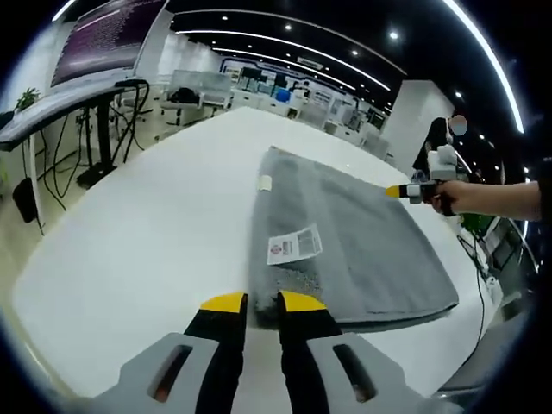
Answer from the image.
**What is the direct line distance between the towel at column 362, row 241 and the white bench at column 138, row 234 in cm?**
26 centimeters

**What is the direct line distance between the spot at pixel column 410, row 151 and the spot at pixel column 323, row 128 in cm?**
169 centimeters

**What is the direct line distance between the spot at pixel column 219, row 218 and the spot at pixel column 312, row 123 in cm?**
277 centimeters

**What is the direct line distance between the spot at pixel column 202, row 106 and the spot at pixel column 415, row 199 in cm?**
268 centimeters

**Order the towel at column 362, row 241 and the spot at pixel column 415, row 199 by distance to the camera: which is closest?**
the towel at column 362, row 241

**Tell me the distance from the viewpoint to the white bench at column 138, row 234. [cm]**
14 centimeters

